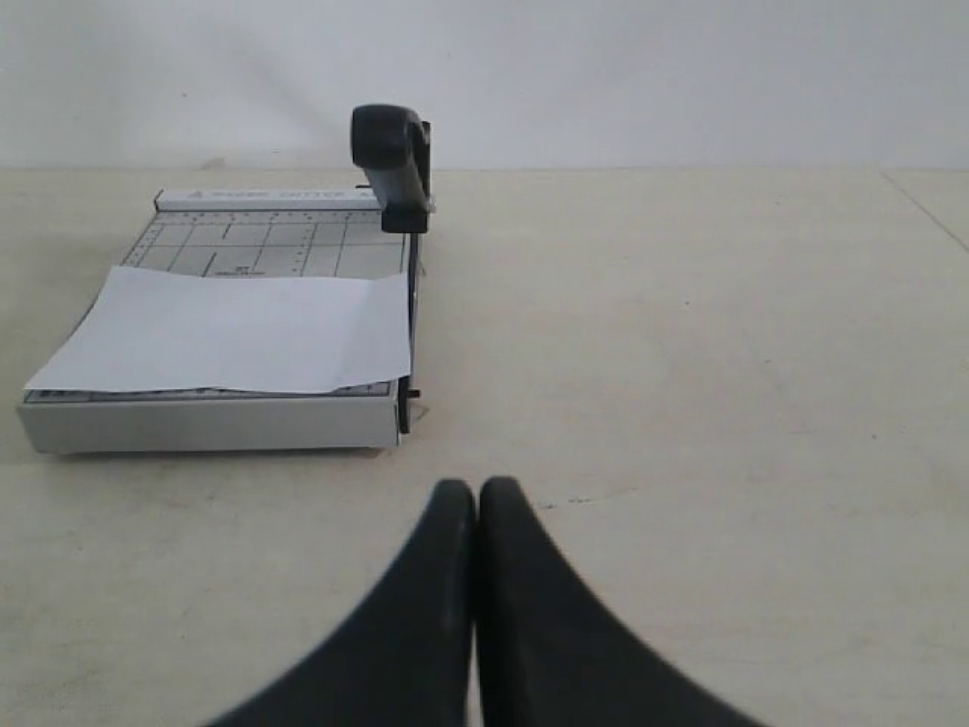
From the hand's current position, the paper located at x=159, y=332 is to the left.
The forward distance from the fingertips along the approach axis to the paper is 28 centimetres.
